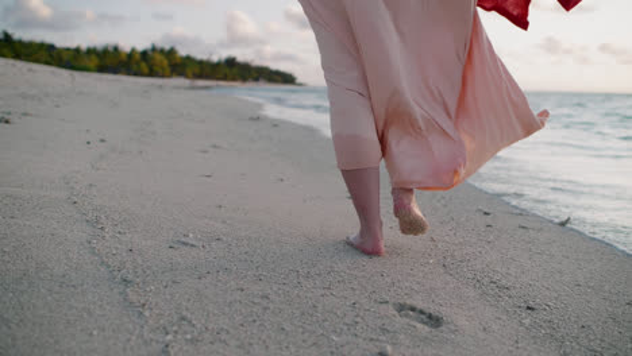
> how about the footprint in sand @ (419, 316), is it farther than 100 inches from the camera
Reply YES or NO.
NO
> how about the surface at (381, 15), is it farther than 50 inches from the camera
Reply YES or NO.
YES
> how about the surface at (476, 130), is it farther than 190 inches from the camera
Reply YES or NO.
NO
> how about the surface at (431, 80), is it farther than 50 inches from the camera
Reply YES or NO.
YES
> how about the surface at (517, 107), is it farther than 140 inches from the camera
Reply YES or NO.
NO
